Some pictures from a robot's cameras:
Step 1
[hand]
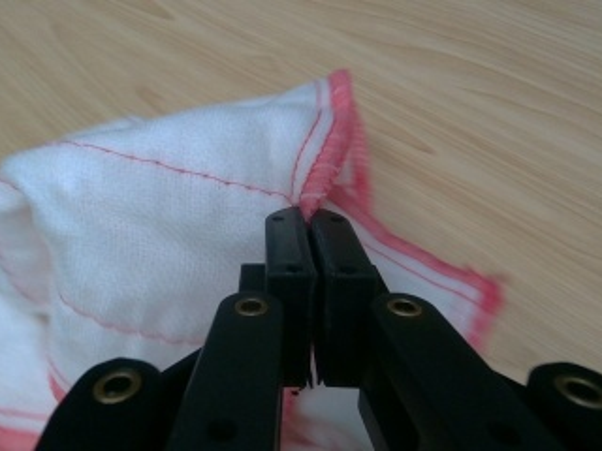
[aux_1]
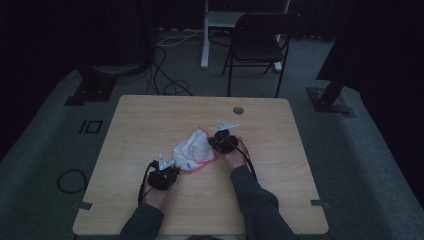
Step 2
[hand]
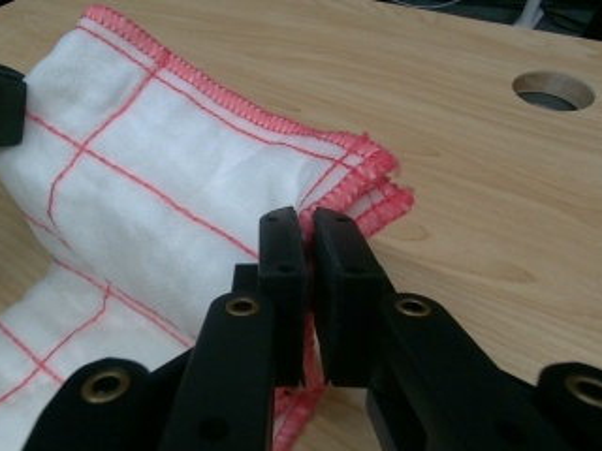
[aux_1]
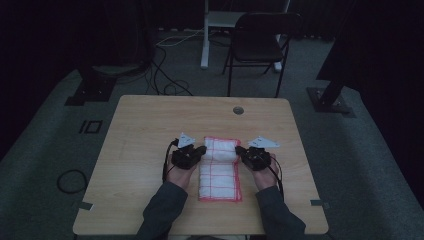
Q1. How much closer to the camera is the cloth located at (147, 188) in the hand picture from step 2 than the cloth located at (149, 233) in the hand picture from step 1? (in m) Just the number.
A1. 0.030

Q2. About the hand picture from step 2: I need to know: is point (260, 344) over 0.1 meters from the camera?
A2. nope

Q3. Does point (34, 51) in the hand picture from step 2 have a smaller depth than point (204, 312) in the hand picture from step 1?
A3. nope

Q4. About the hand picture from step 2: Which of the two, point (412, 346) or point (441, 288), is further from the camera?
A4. point (441, 288)

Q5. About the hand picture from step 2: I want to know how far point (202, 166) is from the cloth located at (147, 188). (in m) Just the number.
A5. 0.017

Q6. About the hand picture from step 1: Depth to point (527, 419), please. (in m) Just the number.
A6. 0.051

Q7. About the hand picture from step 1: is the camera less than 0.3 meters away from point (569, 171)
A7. yep

